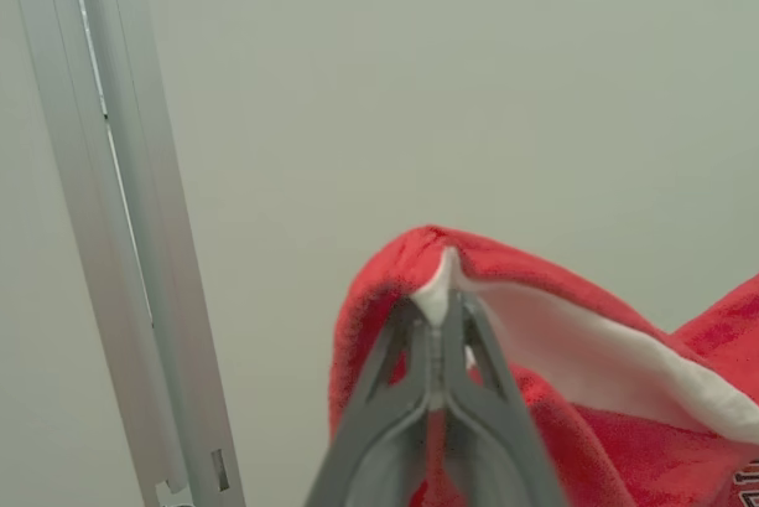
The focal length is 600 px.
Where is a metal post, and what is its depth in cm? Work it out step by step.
Pixel: (118, 223)
Opposite edges: (87, 289), (199, 267)
Span in pixels = √((199 − 87)² + (289 − 267)²) = 114 px
Physical span ≈ 7.5 cm
Depth = focal length × physical span / span in pixels = 600 × 7.5 / 114 = 39.5 cm
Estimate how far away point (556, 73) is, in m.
0.646
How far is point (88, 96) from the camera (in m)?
0.378
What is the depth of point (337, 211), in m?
0.507
